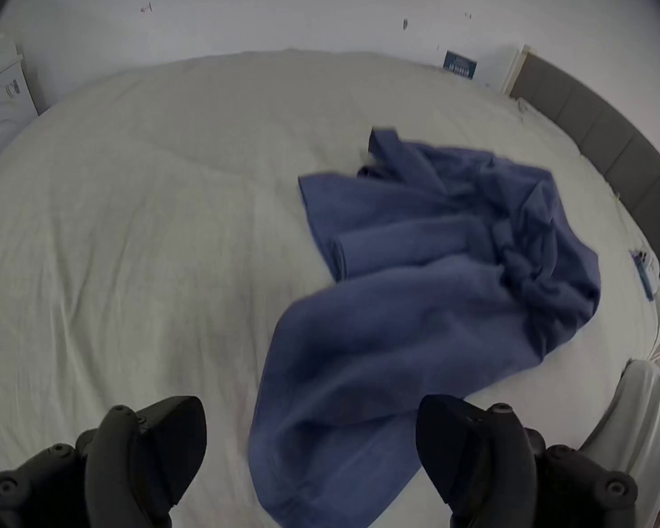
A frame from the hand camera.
Q: Give the depth of pixel column 513, row 196 relative to the camera. Measure in mm.
A: 208
Q: Estimate the distance from the camera to pixel column 226, row 63. Measure in mm.
A: 515
Q: Determine whether pixel column 215, row 211 is positioned at a distance of less than 90 millimeters from the camera. (yes/no)
A: No
